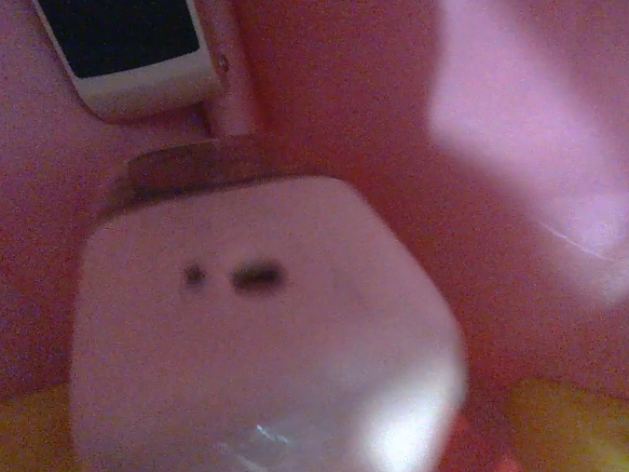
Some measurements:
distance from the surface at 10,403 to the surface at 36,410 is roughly 0.6 centimetres
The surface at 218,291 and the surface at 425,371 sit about 3.1 centimetres from each other.
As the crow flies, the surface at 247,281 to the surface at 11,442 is 4.4 centimetres.
